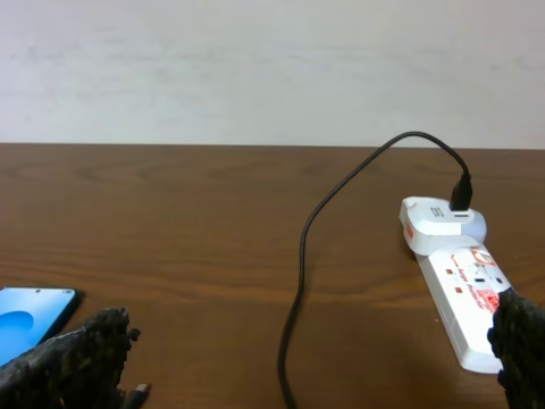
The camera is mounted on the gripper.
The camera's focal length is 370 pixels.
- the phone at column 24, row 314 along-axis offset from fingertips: 15.7 cm.
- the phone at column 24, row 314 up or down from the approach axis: Down.
